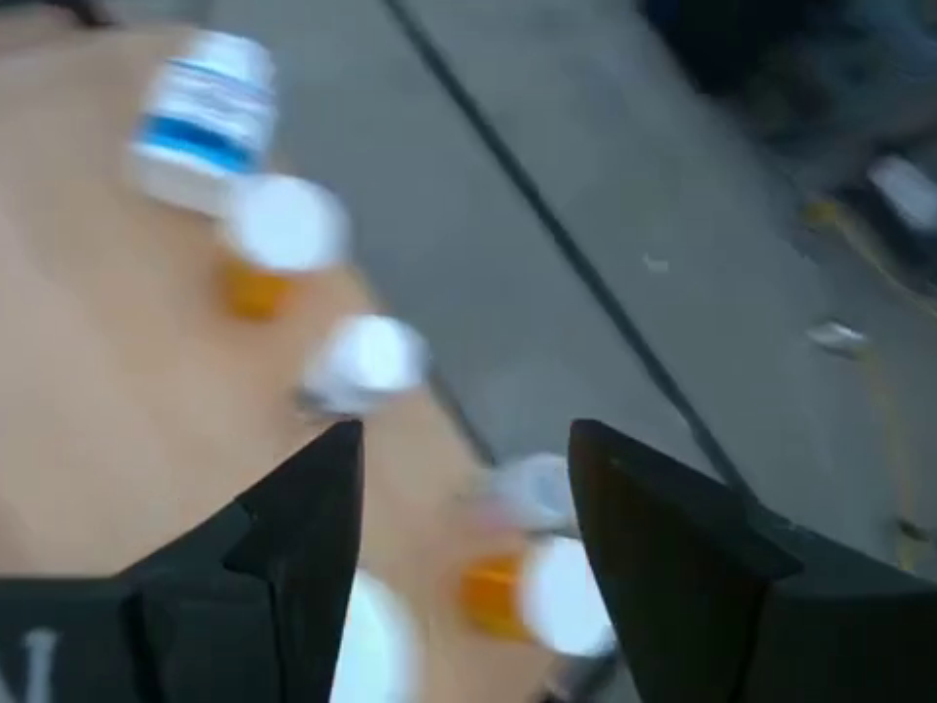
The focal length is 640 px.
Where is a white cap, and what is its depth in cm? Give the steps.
Location: (565, 612)
Opposite edges: (539, 544), (579, 654)
Size in pixels = √((579 − 539)² + (654 − 544)²) = 117 px
Physical size ≈ 4.4 cm
Depth = focal length × physical size / size in pixels = 640 × 4.4 / 117 = 24.1 cm
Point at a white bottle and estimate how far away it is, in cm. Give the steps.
Location: (209, 114)
Opposite edges: (148, 100), (267, 142)
Size in pixels = √((267 − 148)² + (142 − 100)²) = 126 px
Physical size ≈ 6.4 cm
Depth = focal length × physical size / size in pixels = 640 × 6.4 / 126 = 32.5 cm
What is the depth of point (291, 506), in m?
0.075
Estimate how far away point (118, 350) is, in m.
0.282
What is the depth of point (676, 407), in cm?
199.6
